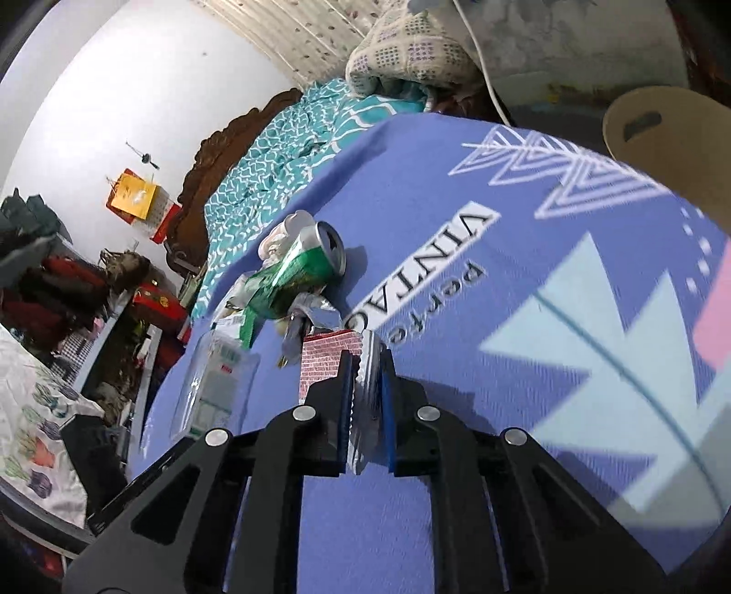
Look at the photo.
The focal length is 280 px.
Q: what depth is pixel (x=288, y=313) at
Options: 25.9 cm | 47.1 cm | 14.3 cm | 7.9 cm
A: 25.9 cm
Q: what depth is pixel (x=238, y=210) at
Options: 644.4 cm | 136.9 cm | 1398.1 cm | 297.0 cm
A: 136.9 cm
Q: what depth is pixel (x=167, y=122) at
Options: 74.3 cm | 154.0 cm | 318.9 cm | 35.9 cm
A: 154.0 cm
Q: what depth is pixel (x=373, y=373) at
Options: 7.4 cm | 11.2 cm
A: 11.2 cm
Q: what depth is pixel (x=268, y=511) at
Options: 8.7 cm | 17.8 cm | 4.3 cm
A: 4.3 cm
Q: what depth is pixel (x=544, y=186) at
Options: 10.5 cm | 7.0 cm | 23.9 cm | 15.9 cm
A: 15.9 cm
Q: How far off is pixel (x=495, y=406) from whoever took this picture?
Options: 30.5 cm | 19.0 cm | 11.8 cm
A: 11.8 cm
